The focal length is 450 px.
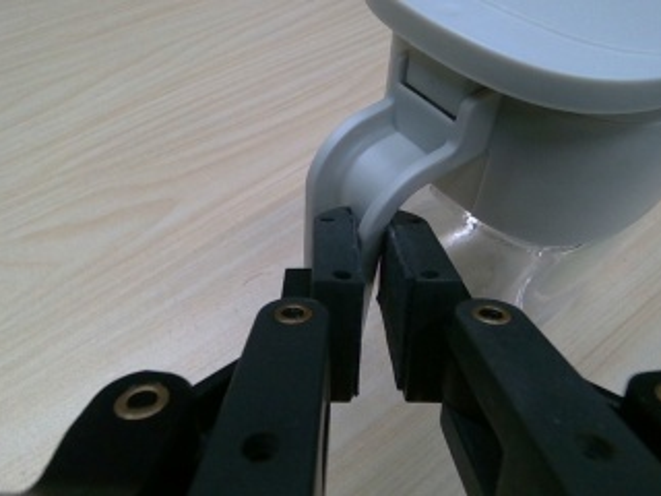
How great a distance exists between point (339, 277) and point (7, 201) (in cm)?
20.2

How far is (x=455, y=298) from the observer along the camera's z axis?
81 mm

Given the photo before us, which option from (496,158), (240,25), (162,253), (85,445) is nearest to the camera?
(85,445)

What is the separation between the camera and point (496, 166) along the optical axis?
0.330 feet

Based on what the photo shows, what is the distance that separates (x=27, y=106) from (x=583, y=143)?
0.287 meters

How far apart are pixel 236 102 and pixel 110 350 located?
0.500 ft

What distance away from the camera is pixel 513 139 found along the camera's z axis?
0.094 m

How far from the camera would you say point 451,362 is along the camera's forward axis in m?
0.081

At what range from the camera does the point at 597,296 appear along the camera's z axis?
17.6 centimetres

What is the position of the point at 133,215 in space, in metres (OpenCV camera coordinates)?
(-0.090, -0.015, 0.206)

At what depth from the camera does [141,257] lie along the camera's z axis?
7.56 inches

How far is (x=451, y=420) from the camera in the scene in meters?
0.077

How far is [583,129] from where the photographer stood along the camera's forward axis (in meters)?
0.086

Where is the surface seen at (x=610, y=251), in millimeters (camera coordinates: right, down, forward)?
(120, 1, 189)

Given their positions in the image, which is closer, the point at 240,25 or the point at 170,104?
the point at 170,104

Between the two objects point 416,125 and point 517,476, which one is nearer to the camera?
point 517,476

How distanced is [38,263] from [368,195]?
156 millimetres
